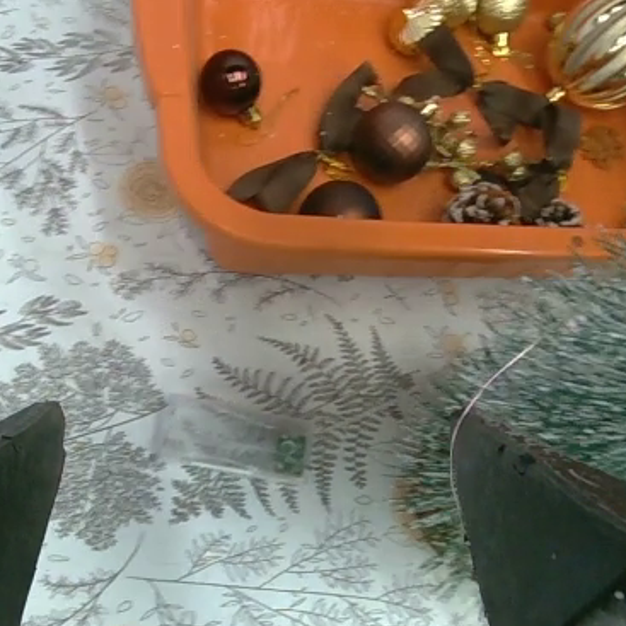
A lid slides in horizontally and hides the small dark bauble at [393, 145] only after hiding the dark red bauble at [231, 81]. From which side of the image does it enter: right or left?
left

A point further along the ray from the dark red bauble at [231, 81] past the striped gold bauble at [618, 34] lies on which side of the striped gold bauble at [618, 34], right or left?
right

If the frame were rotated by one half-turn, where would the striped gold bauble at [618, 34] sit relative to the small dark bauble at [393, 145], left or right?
left

